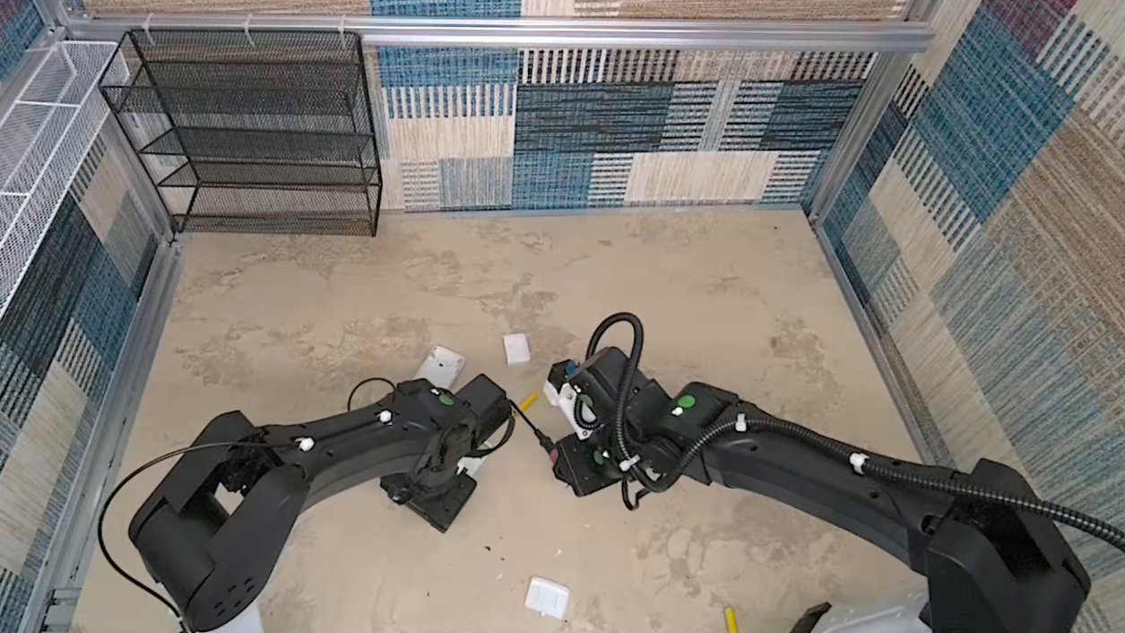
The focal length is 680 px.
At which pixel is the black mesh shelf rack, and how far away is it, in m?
(241, 134), 1.125 m
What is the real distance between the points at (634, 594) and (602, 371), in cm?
34.2
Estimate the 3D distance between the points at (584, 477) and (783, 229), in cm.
71.3
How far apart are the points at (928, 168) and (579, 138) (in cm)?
51.4
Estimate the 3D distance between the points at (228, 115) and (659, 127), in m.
0.712
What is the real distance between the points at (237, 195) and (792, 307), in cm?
97.5
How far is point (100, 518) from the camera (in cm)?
45.7
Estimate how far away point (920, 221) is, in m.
1.000
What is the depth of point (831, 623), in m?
0.641
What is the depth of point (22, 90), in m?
0.840
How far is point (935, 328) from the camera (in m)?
0.975
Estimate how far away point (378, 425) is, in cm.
58.9
